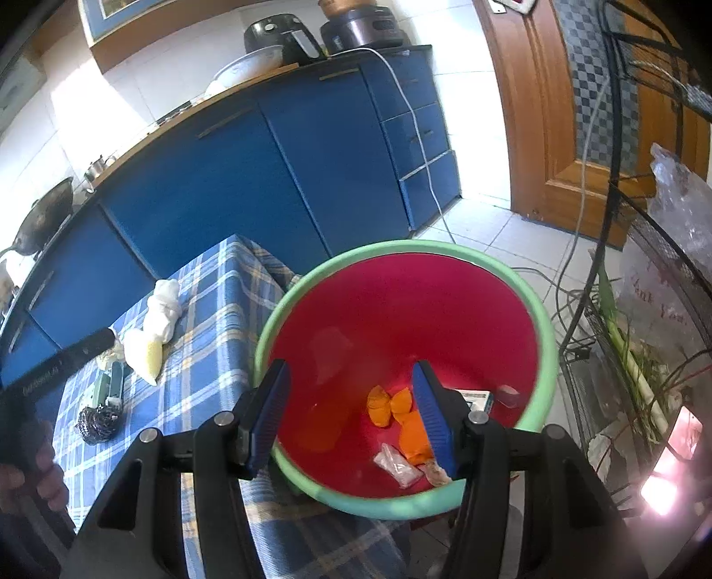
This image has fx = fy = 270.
> Is the camera more than 60 centimetres away from the checked blue tablecloth at (x=214, y=321)?
no
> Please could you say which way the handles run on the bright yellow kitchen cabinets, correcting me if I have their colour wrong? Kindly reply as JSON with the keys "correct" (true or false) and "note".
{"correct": false, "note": "The kitchen cabinets are blue, not yellow, and their handles run along the top edges of the doors and across the drawers."}
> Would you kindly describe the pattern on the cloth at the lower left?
The cloth has a plaid pattern of crossing stripes.
> depth of the spot at pixel (x=345, y=500)
Round it. Say it as you would aloud.
twelve centimetres
> Which lies at a shorter distance from the camera: the red basin at (x=541, y=321) or the spot at pixel (x=366, y=237)?
the red basin at (x=541, y=321)
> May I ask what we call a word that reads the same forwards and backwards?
A palindrome
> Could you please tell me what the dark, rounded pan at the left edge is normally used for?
Cooking or frying food
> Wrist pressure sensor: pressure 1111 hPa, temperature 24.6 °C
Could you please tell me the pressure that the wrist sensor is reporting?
1111 hPa
